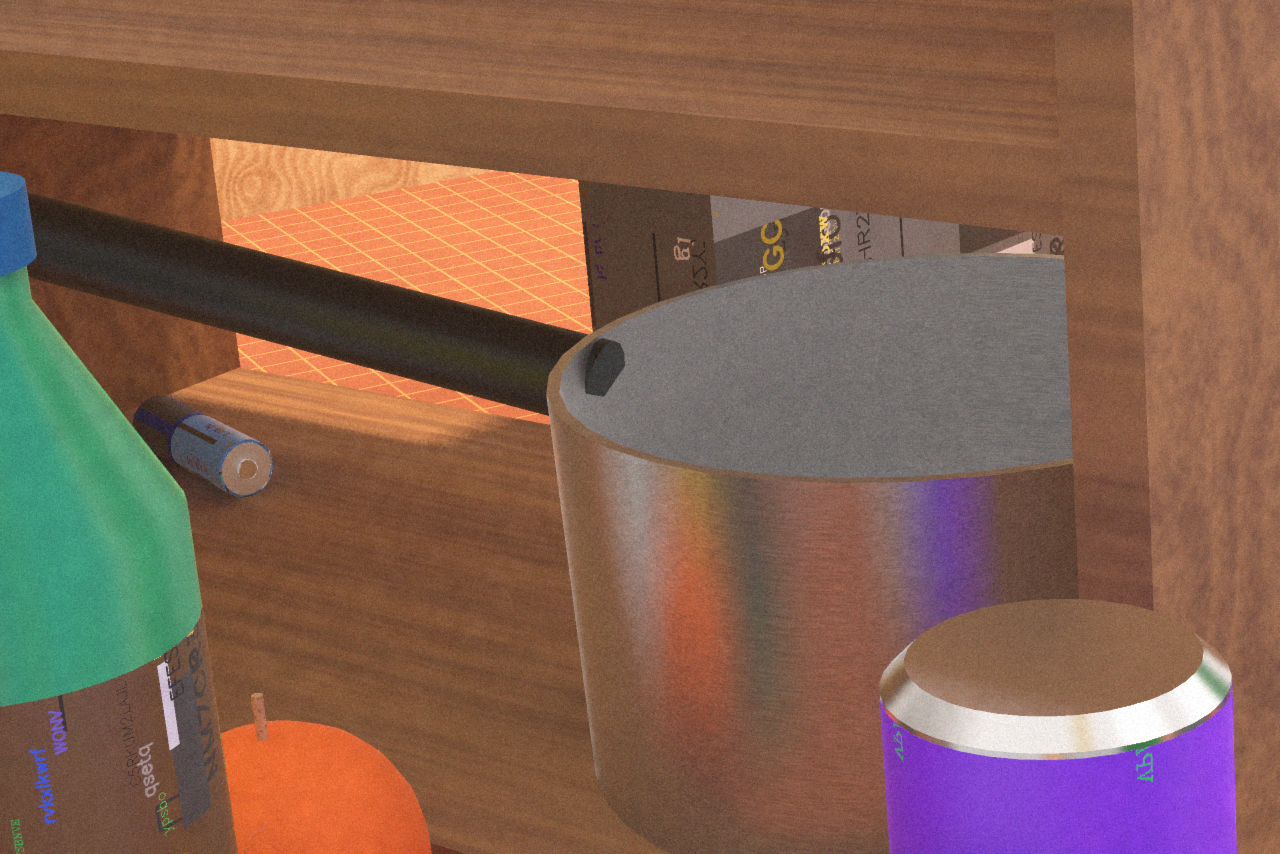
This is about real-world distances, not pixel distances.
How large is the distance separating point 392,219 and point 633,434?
58.4 cm

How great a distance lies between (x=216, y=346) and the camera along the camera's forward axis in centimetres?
104.4

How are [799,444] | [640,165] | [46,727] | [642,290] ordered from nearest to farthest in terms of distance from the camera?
[46,727] → [640,165] → [799,444] → [642,290]

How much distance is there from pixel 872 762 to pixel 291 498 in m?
0.333

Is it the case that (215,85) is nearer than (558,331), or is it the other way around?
(215,85)

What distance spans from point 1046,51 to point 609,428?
175mm

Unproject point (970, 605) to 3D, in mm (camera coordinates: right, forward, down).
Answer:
(67, 611, 36)

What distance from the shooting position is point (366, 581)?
843 millimetres

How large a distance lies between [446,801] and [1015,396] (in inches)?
7.13

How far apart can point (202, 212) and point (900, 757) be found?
2.051ft

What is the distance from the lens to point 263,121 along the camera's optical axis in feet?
2.115

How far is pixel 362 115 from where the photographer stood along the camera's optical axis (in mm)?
624

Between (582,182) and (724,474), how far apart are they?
346 mm

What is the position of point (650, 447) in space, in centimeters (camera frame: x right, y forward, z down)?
(0.3, 74.1, 0.5)

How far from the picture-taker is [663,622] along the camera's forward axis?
0.641 m

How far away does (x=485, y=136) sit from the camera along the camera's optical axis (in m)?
0.603

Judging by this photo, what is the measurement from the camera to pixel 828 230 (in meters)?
0.953

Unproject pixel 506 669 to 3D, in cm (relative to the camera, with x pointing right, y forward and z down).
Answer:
(-3.4, 77.4, 6.3)

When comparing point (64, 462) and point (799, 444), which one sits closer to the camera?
point (64, 462)

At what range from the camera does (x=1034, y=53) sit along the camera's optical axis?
1.942ft

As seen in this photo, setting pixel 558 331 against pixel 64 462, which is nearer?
pixel 64 462

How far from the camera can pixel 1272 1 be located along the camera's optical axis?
533mm

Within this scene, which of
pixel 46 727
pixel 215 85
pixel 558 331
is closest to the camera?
pixel 46 727
